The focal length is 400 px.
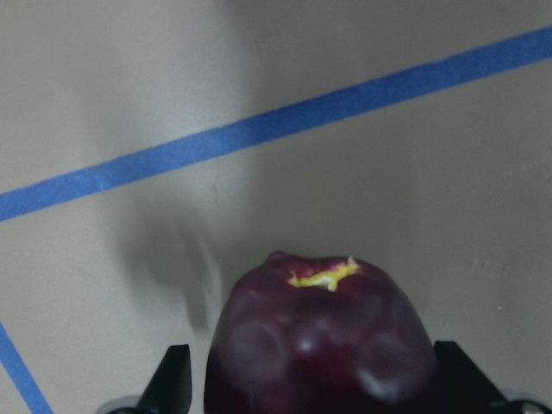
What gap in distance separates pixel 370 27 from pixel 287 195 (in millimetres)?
62

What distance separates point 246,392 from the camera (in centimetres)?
12.6

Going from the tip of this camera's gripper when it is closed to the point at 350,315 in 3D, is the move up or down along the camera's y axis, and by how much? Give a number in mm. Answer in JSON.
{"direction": "up", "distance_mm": 22}

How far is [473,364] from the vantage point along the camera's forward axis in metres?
0.125

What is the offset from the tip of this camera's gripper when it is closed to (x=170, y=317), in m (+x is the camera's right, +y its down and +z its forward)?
(-0.056, -0.014, 0.000)

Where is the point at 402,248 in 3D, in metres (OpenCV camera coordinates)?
(0.047, 0.015, 0.152)

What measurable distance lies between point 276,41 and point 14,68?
0.087m

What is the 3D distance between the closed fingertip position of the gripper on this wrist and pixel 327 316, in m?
0.037

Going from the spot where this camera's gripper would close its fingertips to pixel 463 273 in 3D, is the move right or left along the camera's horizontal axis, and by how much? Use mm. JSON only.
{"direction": "right", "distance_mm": 59}

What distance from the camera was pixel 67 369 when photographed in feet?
0.552

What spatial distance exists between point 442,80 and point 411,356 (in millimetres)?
92

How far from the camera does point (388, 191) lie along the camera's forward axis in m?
0.145

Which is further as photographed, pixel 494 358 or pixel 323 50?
pixel 494 358

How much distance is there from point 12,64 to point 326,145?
10.8 cm

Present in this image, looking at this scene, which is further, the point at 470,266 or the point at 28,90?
the point at 470,266

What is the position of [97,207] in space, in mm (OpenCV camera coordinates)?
(-66, 0, 146)

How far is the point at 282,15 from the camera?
5.00 inches

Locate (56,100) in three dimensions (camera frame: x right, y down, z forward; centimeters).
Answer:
(-7.5, -3.7, 13.5)

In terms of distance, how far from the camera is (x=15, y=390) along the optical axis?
172mm

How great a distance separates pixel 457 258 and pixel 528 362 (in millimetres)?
61

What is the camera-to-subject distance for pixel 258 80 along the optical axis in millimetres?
133

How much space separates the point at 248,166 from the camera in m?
0.142

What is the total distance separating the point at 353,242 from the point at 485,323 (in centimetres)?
6.6

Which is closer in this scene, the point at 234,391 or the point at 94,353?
the point at 234,391

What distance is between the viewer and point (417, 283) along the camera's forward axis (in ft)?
0.512
